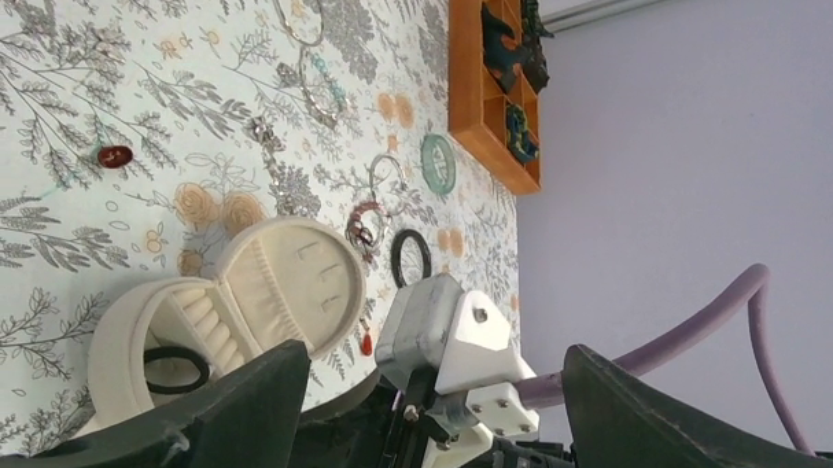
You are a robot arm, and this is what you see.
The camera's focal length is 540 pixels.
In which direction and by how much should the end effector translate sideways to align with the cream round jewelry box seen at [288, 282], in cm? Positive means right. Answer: -9.8
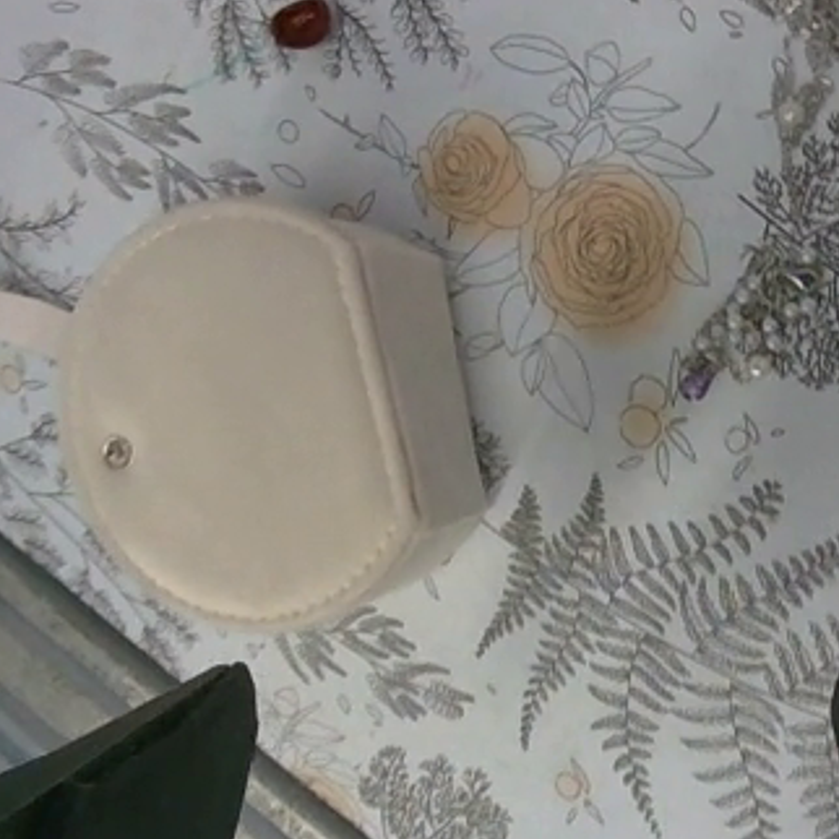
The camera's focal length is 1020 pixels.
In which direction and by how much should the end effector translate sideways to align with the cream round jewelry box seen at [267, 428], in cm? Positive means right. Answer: -6.4
